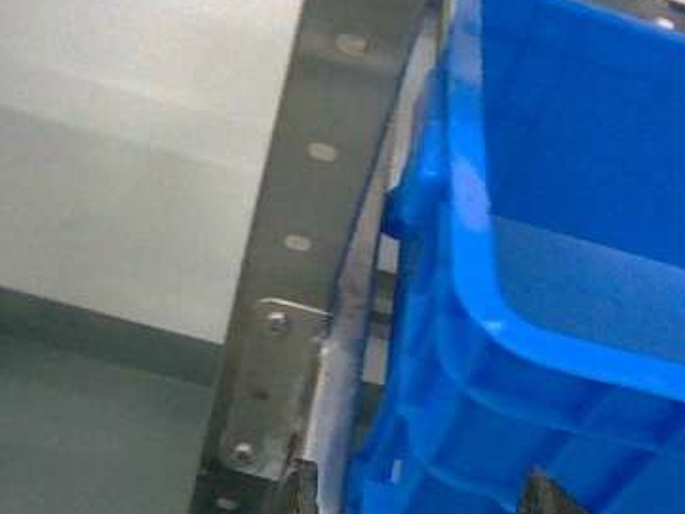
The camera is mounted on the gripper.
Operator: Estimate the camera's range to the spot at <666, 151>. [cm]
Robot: About 50.8 centimetres.
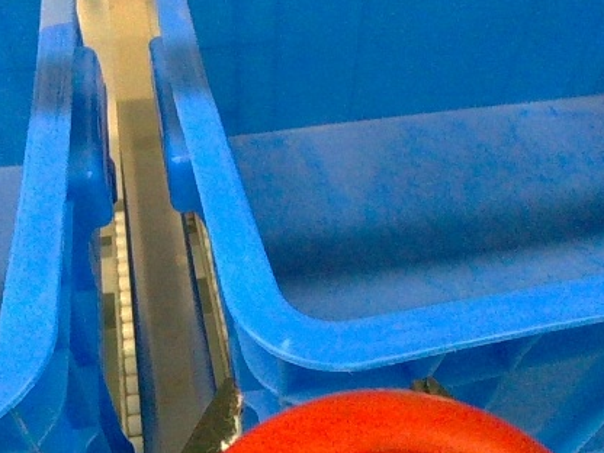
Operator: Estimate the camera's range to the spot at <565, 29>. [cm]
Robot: About 48.4 centimetres.
